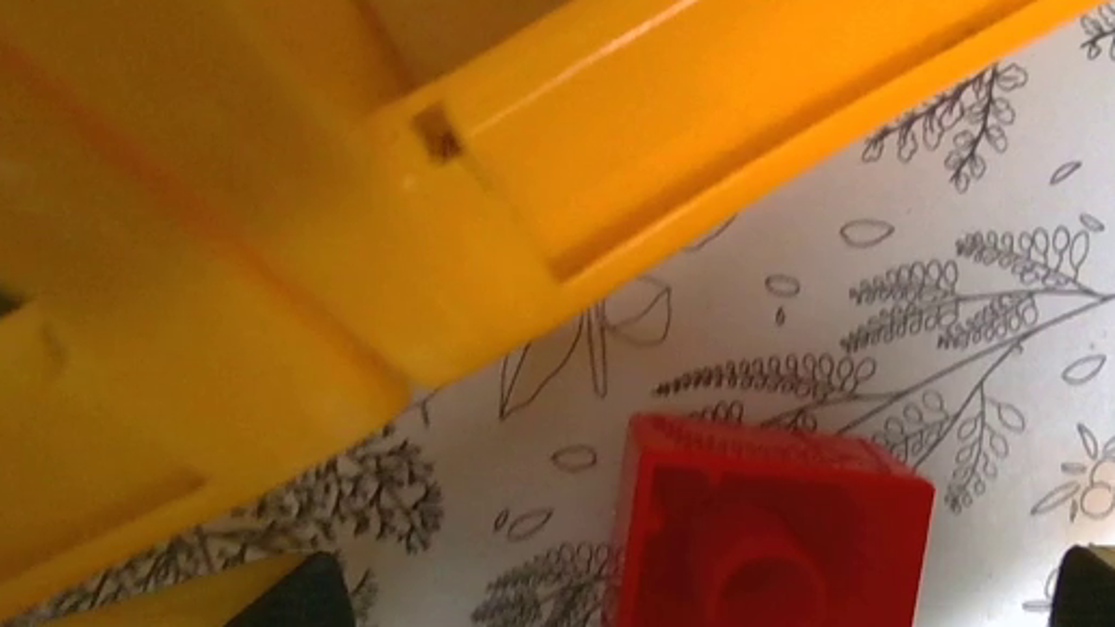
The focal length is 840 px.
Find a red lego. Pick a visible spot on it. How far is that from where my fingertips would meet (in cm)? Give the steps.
Where the fingertips would meet: pixel (699, 590), depth ≈ 9.4 cm
Red lego: pixel (774, 545), depth ≈ 8.9 cm
Ahead = object depth - fingertip depth = 8.9 - 9.4 = -0.5 cm
Right of the fingertips ≈ 0.8 cm
Down from the fingertips ≈ -0.7 cm
Total distance = sqrt(ahead^2 + right^2 + down^2) = sqrt((-0.5)^2 + 0.8^2 + (-0.7)^2) = 1.2 cm
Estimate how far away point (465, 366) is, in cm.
7.2
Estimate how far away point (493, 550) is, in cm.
10.7
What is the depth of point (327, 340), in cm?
6.3
